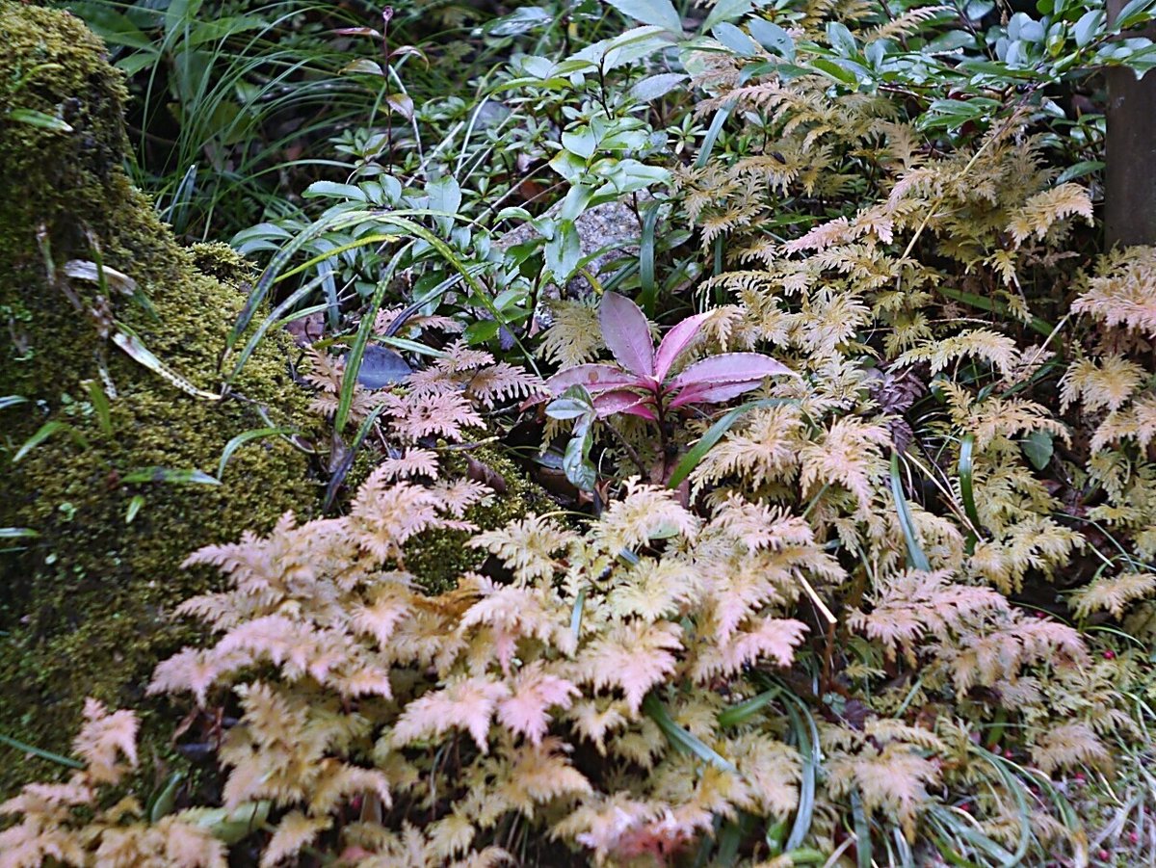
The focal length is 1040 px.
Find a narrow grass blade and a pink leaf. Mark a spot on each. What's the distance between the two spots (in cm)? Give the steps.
Narrow grass blade: pixel (363, 341), depth ≈ 57.1 cm
Pink leaf: pixel (729, 369), depth ≈ 60.6 cm
Offset in the image plane ≈ 20.7 cm
Depth offset = 60.6 − 57.1 = 3.5 cm
Straight-line distance = √(offset in the image plane² + depth offset²) = √(20.7² + 3.5²) = 21.0 cm
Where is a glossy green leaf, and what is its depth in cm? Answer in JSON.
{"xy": [45, 435], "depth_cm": 52.0}
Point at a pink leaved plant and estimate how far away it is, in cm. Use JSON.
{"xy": [654, 366], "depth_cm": 61.3}
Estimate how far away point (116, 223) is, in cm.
58.6
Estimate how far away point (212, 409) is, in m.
0.569
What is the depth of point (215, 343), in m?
0.596
